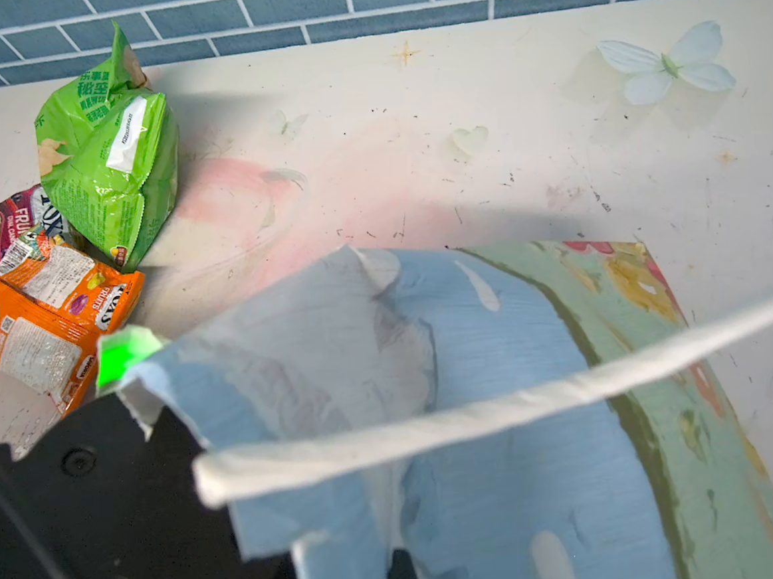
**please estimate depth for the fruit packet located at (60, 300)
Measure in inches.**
15.4

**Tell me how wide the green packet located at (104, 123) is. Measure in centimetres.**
15.3

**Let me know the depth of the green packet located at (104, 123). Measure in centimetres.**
39.5

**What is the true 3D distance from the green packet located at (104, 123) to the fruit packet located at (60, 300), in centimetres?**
15.1

